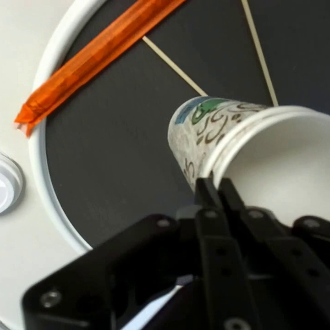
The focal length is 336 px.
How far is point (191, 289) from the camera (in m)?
0.09
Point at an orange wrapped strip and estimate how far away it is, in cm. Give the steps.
Pixel: (99, 59)
Endpoints: (86, 45), (105, 67)
Span in pixels = √((105 − 86)² + (67 − 45)²) = 29 px
Physical span ≈ 2.6 cm
Distance = focal length × physical span ÷ span in pixels = 336 × 2.6 ÷ 29 = 30.1 cm
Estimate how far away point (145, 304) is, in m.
0.12
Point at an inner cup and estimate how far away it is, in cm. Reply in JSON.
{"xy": [295, 165], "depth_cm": 22.2}
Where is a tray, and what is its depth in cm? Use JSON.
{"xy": [112, 160], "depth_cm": 38.0}
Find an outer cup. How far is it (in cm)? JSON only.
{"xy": [209, 126], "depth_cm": 20.7}
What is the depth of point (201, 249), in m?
0.10
